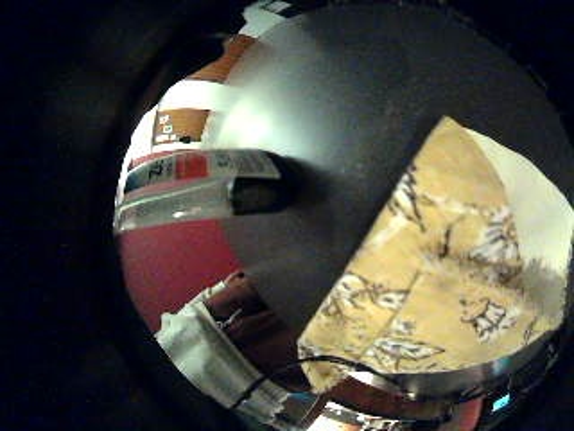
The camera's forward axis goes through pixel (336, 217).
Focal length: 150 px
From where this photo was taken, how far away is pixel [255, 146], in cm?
Pixel [255, 146] sits about 21 centimetres away.

